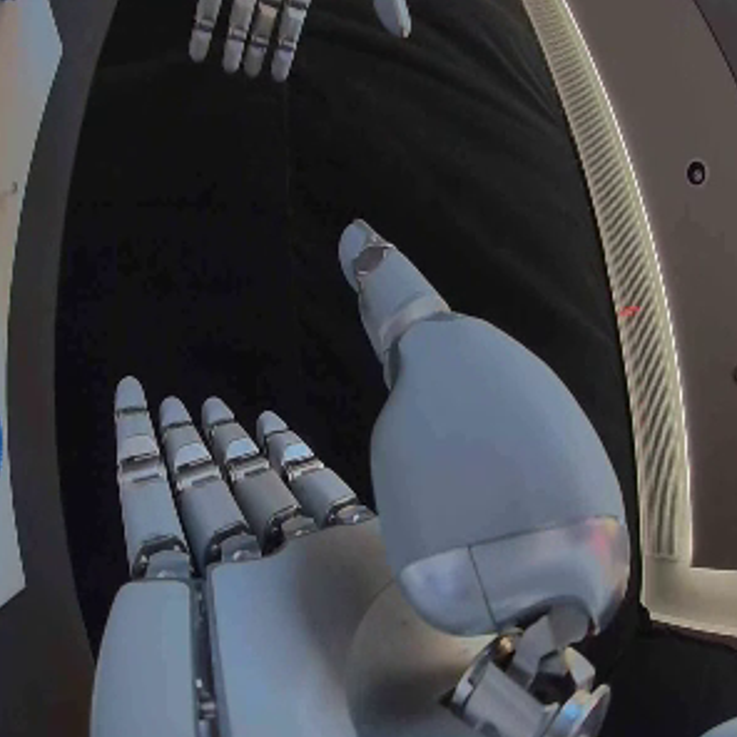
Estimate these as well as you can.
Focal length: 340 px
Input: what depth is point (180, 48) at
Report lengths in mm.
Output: 517 mm
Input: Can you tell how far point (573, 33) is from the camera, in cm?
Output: 100.9 cm
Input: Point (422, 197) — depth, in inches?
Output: 27.1 in
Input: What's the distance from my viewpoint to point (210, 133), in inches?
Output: 20.9 in
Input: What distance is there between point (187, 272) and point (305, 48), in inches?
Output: 20.6 in
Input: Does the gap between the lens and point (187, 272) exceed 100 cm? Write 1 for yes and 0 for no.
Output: 0
